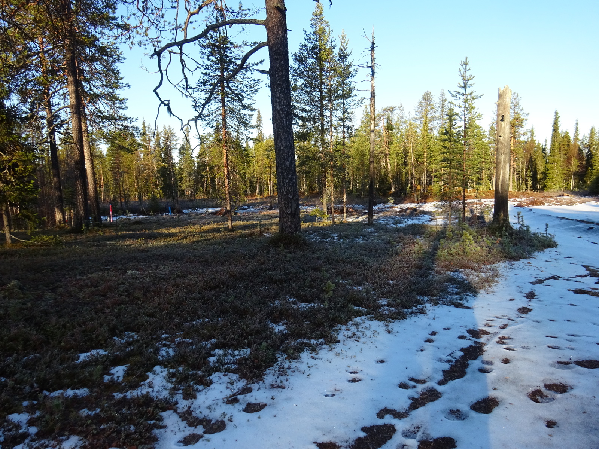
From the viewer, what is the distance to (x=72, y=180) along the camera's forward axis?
26047mm

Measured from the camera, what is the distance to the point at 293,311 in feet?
17.0

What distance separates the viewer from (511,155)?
43.7m

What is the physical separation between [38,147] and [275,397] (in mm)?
15117

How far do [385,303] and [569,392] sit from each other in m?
3.03

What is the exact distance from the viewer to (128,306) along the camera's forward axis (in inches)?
200

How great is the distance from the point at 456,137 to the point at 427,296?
849 inches

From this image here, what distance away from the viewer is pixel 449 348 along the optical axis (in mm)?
4281

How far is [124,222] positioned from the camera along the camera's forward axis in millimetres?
23359

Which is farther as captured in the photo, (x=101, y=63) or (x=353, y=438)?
(x=101, y=63)

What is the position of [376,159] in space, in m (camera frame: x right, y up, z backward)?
(12.86, 10.92, -49.53)

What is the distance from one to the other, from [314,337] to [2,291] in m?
5.41

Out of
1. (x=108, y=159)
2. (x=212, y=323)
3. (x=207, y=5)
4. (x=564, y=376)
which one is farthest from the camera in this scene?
(x=108, y=159)

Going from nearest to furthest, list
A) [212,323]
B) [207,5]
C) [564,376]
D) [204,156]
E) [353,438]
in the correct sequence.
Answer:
[353,438] → [564,376] → [212,323] → [207,5] → [204,156]

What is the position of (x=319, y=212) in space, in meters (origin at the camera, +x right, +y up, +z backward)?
(1.71, 1.02, -24.88)

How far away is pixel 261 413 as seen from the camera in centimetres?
301

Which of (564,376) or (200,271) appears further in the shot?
(200,271)

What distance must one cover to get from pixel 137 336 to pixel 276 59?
7371 mm

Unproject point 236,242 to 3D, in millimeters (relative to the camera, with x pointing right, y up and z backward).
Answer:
(-2607, -746, -12172)

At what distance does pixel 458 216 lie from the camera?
20531 mm

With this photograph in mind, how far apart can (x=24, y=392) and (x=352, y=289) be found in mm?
5169

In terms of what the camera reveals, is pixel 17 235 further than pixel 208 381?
Yes

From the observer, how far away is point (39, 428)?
2.54 metres
